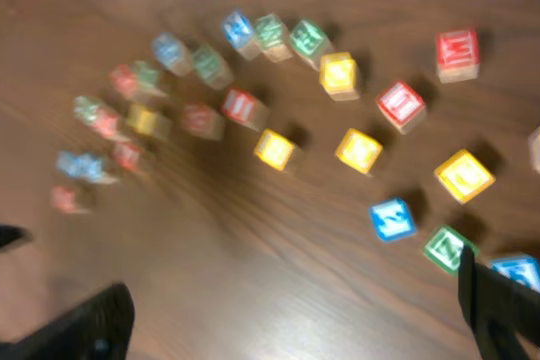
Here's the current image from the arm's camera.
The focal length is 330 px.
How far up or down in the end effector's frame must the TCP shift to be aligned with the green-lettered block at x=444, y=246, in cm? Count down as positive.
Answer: 8.7
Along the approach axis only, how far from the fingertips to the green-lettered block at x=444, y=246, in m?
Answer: 0.143
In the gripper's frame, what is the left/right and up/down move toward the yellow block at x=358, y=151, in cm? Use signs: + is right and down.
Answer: [6.7, 3.2]
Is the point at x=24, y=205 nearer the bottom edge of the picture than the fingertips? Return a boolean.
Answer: false
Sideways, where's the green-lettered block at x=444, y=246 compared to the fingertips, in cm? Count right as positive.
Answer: 12.8
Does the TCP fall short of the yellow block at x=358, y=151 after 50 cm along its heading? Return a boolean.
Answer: false
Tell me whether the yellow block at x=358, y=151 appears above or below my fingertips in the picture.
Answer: above
